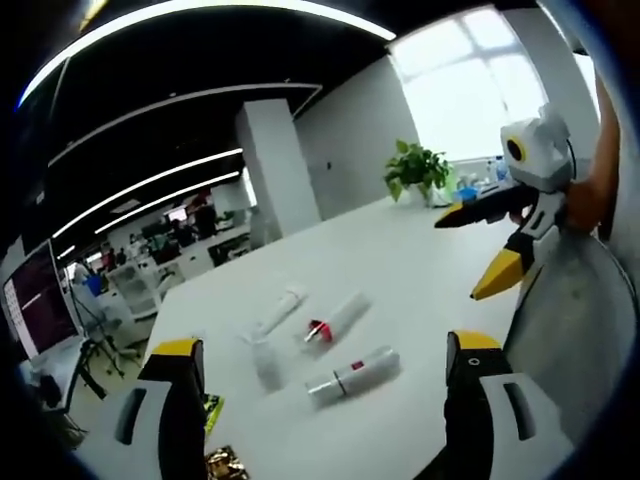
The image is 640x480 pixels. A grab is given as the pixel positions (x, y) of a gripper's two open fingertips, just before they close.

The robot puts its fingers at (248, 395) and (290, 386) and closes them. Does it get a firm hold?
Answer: No

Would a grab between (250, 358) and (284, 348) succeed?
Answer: Yes

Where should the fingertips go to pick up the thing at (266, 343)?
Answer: [[255, 365], [282, 356]]

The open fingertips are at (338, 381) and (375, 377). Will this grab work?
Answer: No

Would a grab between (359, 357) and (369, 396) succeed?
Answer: Yes

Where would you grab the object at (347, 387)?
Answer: [[353, 361], [369, 396]]

